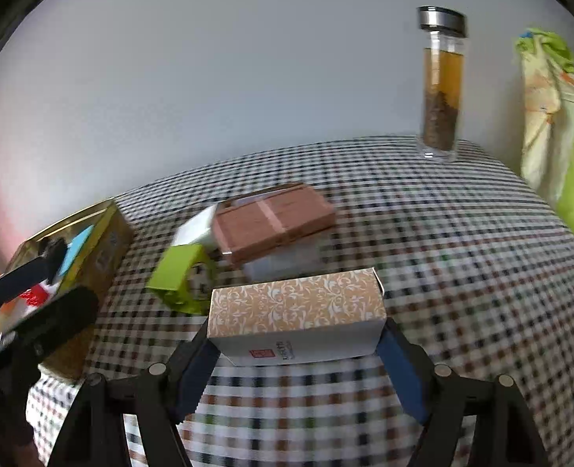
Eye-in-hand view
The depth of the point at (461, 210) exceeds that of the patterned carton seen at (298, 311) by 9.6 cm.
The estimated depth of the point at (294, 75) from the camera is 27.7 cm.
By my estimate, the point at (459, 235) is 16.4 cm from the camera.
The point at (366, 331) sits 8.9 cm from the camera.
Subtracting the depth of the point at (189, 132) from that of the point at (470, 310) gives -20.2 cm.
